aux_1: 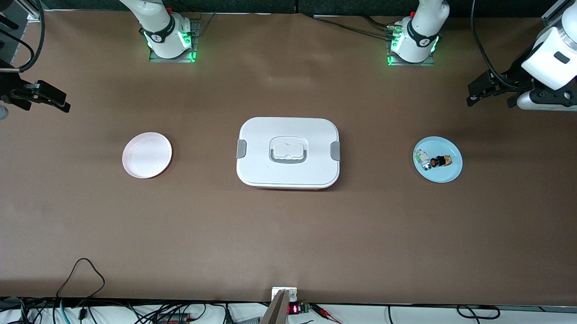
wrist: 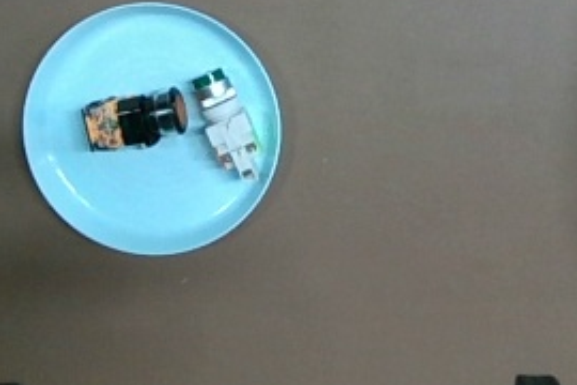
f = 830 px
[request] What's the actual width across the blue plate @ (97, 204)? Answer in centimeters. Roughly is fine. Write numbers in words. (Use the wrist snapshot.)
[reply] nineteen centimetres
